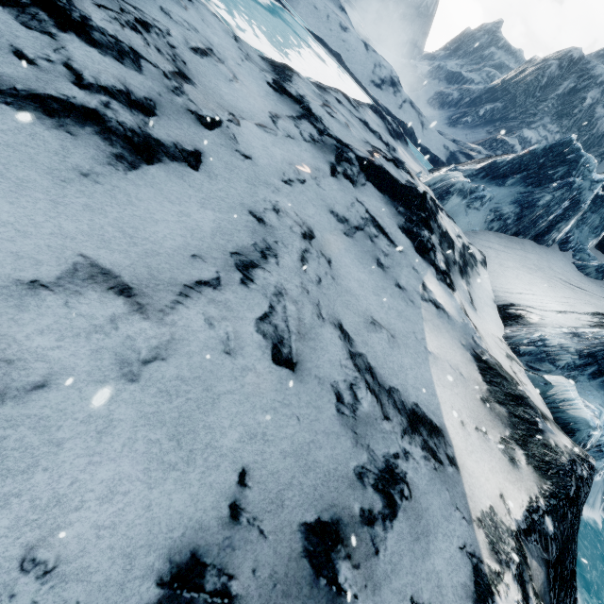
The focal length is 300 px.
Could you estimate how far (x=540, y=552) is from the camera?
5074mm

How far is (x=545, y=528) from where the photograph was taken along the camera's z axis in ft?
17.6

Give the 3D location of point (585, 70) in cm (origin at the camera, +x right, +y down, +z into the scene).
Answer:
(4657, -3805, 4959)

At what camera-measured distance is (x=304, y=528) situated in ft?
9.91

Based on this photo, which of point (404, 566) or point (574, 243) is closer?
point (404, 566)

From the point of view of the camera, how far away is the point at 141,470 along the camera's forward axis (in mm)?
2621

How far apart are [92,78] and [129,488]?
5.68 m

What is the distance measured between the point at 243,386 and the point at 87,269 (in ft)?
7.05

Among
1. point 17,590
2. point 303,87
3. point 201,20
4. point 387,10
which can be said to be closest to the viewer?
point 17,590

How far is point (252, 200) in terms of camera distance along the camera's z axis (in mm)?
6055

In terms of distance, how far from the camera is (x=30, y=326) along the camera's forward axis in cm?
266

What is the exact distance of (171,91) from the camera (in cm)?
587

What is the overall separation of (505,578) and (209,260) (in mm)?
5741

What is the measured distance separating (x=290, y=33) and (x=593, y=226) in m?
25.8

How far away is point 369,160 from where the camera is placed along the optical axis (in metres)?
10.9

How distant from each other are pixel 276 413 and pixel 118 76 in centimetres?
593

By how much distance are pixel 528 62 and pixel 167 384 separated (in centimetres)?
7771

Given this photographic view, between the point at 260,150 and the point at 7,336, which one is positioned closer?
the point at 7,336

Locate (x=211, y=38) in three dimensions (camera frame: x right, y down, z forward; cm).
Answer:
(-284, -832, 953)

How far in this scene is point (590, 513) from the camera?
8.85 m

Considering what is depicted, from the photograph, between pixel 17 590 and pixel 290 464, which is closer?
pixel 17 590

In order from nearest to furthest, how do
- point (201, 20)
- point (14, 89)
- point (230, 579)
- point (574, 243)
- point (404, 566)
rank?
1. point (230, 579)
2. point (404, 566)
3. point (14, 89)
4. point (201, 20)
5. point (574, 243)

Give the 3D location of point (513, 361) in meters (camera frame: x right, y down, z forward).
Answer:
(7.08, 2.00, 10.09)
